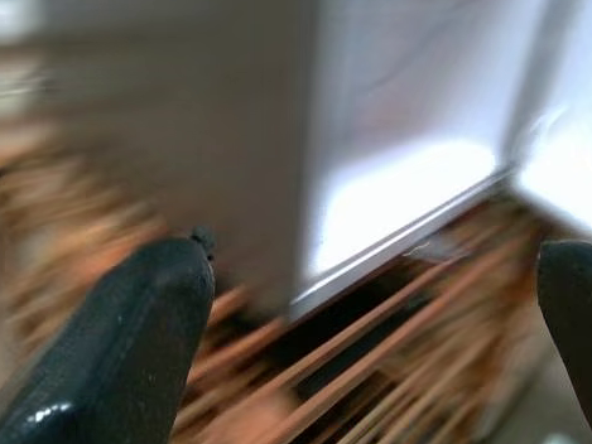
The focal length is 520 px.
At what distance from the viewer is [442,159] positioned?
23.82 inches

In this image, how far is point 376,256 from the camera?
443 millimetres

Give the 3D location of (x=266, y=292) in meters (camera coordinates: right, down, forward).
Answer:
(-0.023, 0.057, 0.426)

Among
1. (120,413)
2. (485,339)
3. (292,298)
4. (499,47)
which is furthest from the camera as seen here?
(485,339)

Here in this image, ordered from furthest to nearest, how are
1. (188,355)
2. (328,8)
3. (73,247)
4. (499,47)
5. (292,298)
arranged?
(499,47), (73,247), (292,298), (328,8), (188,355)

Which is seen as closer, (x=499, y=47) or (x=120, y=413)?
(x=120, y=413)

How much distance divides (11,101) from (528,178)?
57.7cm

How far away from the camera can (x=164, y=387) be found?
7.9 cm

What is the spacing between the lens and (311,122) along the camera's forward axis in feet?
1.069

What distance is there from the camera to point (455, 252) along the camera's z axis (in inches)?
21.64

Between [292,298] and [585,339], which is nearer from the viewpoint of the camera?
[585,339]

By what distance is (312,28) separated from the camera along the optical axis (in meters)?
0.297

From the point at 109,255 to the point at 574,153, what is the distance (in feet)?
1.530

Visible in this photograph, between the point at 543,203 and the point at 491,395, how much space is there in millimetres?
540

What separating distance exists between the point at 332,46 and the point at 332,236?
0.618 feet

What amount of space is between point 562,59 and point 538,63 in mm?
39

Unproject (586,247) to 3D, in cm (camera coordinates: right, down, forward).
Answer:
(5.1, 0.5, 8.6)

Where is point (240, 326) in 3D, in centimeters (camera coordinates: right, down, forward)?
(-4.7, 9.0, 45.2)

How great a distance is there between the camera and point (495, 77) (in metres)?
0.586

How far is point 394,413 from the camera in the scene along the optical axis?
0.669 m

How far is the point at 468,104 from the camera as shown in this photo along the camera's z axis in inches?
24.51

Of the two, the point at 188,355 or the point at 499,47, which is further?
the point at 499,47

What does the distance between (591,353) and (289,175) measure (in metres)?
0.288
